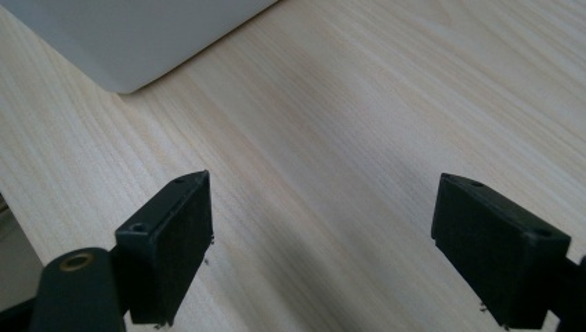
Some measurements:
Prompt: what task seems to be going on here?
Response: no clear task yet, the gripper is just open and empty over a surface.

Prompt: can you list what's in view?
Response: two black gripper jaws, a smooth grey object, a pale wood-grain surface

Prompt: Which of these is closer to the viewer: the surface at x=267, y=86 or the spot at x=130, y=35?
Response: The spot at x=130, y=35.

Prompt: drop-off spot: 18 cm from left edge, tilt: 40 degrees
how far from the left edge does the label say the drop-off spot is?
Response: 18 cm

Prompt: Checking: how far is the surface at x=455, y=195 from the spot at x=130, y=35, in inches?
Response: 5.4 inches.

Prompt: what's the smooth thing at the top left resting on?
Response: on the wood-grain surface

